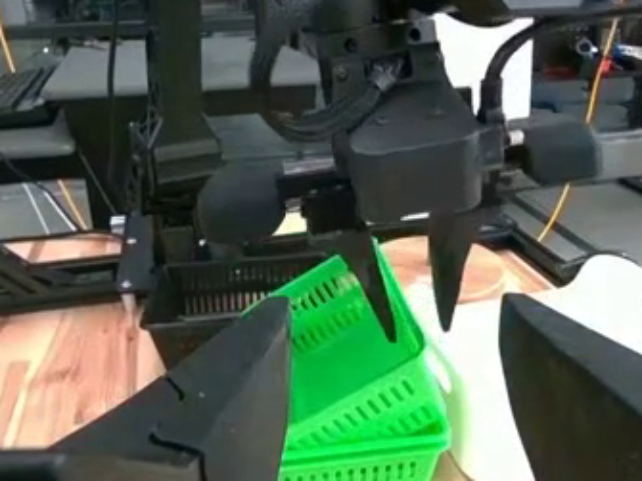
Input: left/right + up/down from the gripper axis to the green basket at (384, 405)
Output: 0.4 inches right, 6.4 inches down
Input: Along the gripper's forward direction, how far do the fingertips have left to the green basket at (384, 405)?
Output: 7.3 inches
